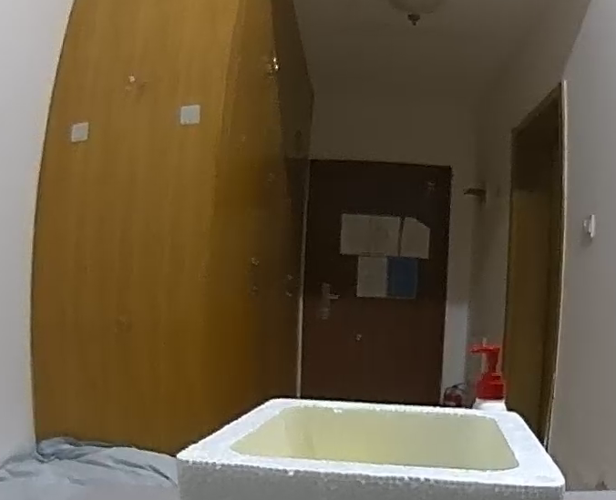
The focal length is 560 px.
Tell me the distance from the camera to the point at [424, 49]. [meters]
3.30 m
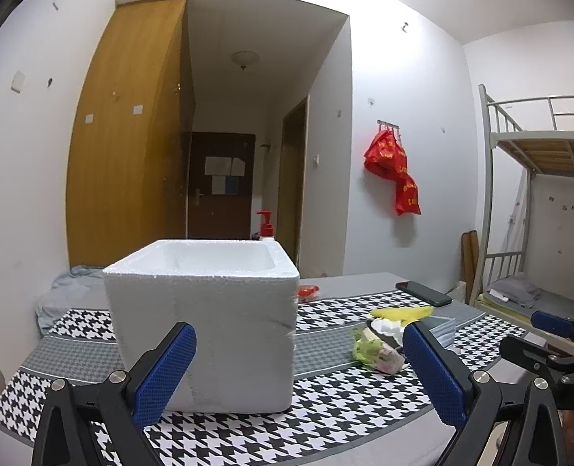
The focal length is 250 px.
Tell me the distance from the camera to the point at [160, 163]. [meters]
1.69 m
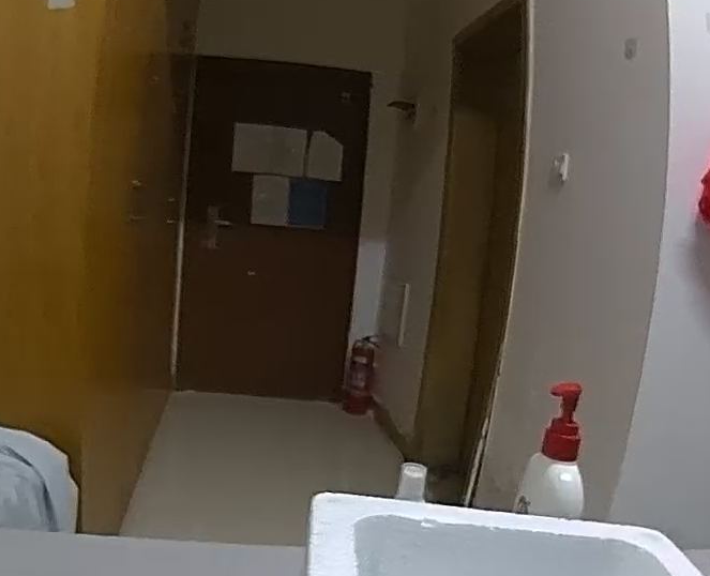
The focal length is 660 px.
Tell me the distance from the camera to the point at [403, 225]. [meters]
3.65 m
